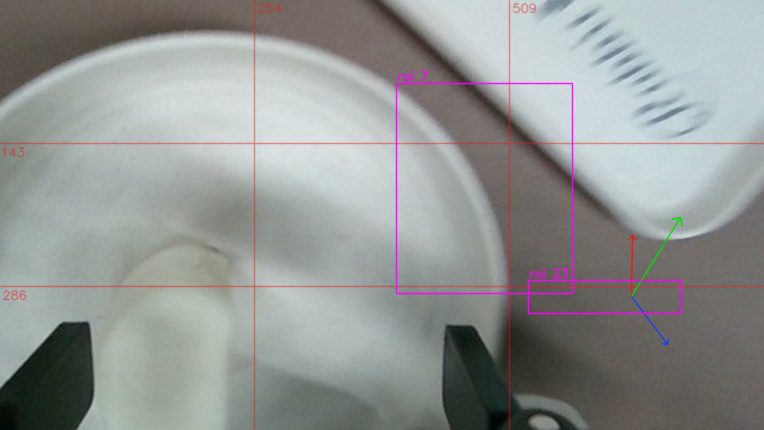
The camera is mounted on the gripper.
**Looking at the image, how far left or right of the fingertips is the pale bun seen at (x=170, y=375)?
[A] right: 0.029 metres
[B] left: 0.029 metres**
[B]

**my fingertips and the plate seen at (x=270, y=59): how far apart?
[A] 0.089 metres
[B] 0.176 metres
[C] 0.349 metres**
[A]

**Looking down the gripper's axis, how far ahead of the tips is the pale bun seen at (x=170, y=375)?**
0.007 metres.

